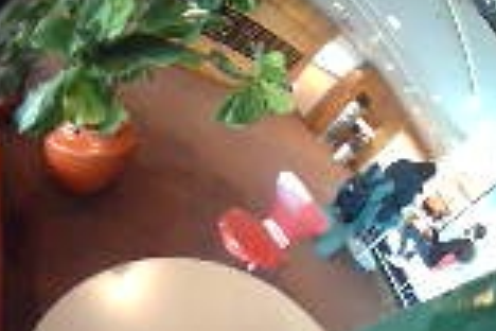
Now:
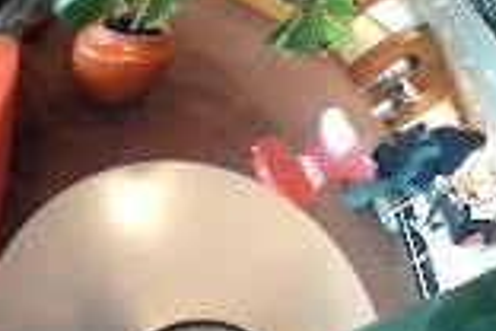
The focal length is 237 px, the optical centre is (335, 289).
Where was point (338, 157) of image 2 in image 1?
[298, 215]
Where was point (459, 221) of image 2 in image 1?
[429, 246]
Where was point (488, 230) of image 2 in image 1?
[458, 249]
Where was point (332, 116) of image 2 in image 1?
[285, 179]
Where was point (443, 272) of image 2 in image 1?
[425, 296]
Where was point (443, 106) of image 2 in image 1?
[399, 136]
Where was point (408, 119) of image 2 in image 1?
[367, 157]
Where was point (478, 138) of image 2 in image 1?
[428, 166]
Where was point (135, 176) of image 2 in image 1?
[116, 278]
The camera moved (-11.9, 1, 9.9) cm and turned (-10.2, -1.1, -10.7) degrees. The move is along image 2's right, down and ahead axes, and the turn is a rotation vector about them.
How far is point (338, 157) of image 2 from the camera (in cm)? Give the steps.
In image 1: (298, 215)
Lens distortion: too large to triangulate
Depth ≈ 123.9 cm
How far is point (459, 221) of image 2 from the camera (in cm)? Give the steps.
In image 1: (429, 246)
Lens distortion: too large to triangulate
Depth ≈ 248.4 cm
